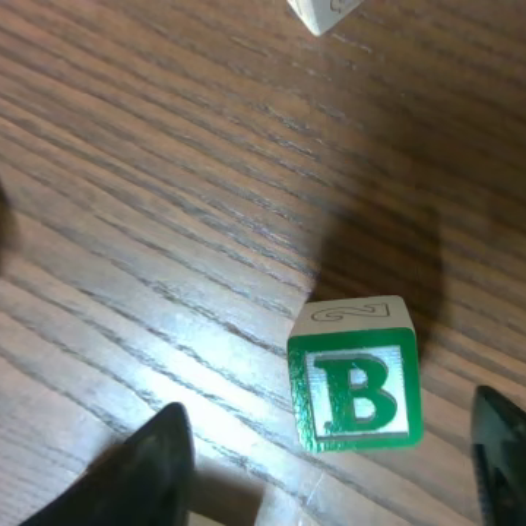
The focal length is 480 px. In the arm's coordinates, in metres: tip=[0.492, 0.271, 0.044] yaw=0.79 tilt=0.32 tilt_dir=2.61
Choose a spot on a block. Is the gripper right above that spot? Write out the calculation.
Block: at (352, 336)
Where the gripper would land: (322, 401)
Error right in the image: about 0.006 m
Error up in the image: about 0.016 m
Image right, in the arm's axes = (cos(yaw), sin(yaw)) = (cos(0.79), sin(0.79)) = (0.704, 0.710)
Image up, in the arm's axes = (-sin(yaw), cos(yaw)) = (-0.710, 0.704)
Move = error right * image right + error up * image up = 0.006 * (0.704, 0.710) + 0.016 * (-0.710, 0.704) = (-0.007, 0.016) m
Goal = tip + move = (0.492, 0.271) + (-0.007, 0.016) = (0.485, 0.287) m
Length of the move = sqrt((-0.007)^2 + 0.016^2) = 0.017 m
Lined up (within 0.02 m)? 0.017 < 0.02, so yes
